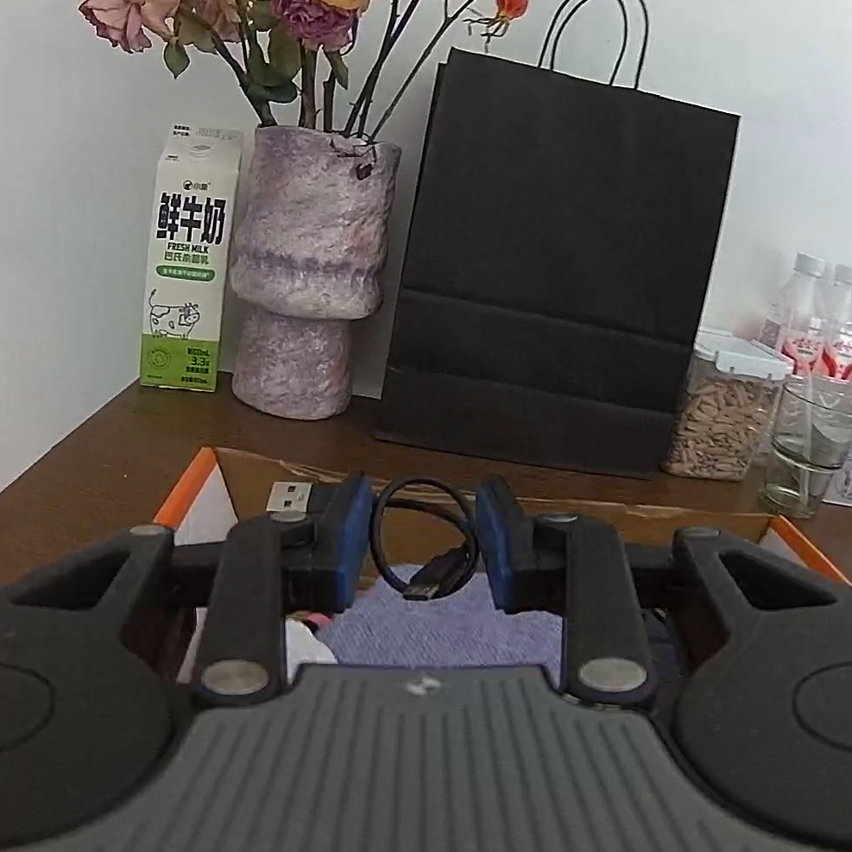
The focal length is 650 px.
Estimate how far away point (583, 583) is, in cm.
8.0
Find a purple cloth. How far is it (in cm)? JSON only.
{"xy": [432, 623], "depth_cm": 22.0}
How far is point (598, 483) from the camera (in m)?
0.524
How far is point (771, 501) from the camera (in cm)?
51.5
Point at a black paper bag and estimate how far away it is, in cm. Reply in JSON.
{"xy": [560, 287], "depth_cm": 51.3}
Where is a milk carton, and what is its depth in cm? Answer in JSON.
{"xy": [188, 270], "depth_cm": 52.7}
